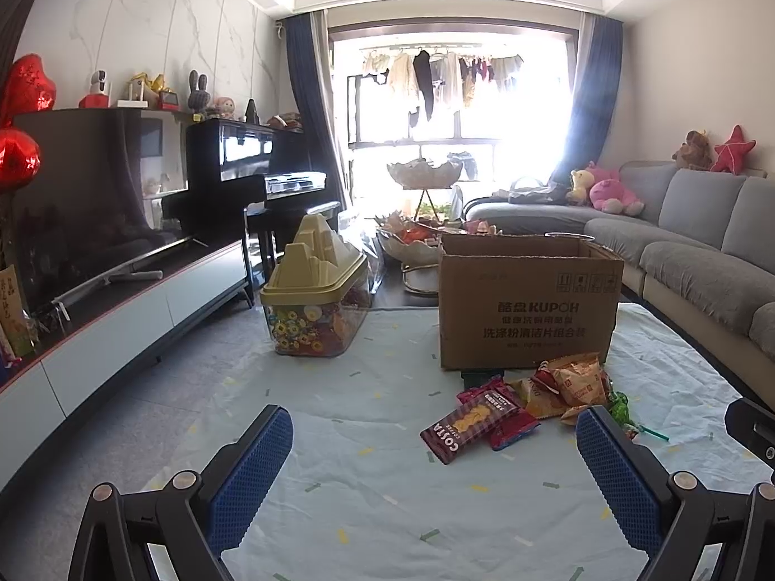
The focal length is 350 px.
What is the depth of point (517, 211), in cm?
204.7
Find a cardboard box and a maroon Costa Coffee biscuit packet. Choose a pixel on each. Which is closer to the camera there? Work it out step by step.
Cardboard box: at (523, 301), depth ≈ 39.7 cm
Maroon Costa Coffee biscuit packet: at (477, 415), depth ≈ 32.0 cm
Comparison: 32.0 < 39.7
Answer: maroon Costa Coffee biscuit packet
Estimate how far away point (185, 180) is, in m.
1.529
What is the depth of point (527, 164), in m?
3.841
